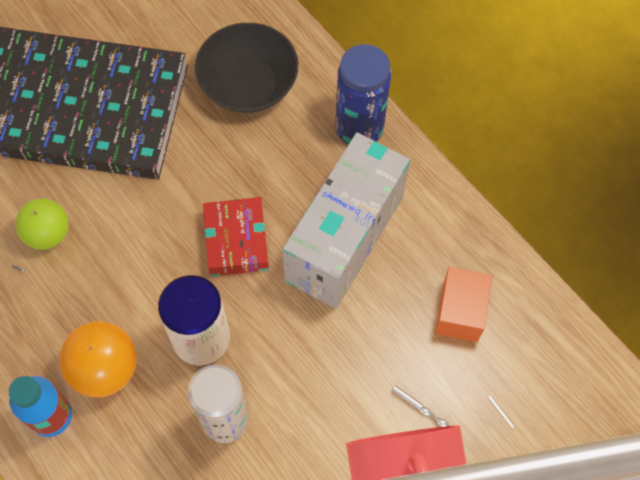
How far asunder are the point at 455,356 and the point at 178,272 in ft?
1.108

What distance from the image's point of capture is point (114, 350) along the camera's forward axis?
1.050 meters

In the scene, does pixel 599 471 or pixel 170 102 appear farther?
pixel 170 102

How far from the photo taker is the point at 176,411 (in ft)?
3.597

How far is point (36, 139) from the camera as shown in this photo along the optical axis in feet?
3.933

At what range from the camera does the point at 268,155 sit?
1.223m

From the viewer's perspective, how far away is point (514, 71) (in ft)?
6.678

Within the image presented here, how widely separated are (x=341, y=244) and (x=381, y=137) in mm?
221

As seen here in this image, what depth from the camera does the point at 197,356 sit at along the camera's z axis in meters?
1.079

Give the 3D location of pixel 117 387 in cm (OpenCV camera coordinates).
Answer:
(-21.9, 15.9, 106.3)

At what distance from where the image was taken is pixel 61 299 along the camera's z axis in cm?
114.7

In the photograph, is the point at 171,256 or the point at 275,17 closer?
the point at 171,256

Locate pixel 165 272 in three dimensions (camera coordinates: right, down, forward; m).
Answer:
(-0.182, 0.038, 1.161)

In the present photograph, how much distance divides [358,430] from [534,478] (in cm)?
50.5

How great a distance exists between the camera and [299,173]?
3.983 ft

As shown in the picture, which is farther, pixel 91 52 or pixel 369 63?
pixel 91 52

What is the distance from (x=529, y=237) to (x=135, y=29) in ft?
3.012
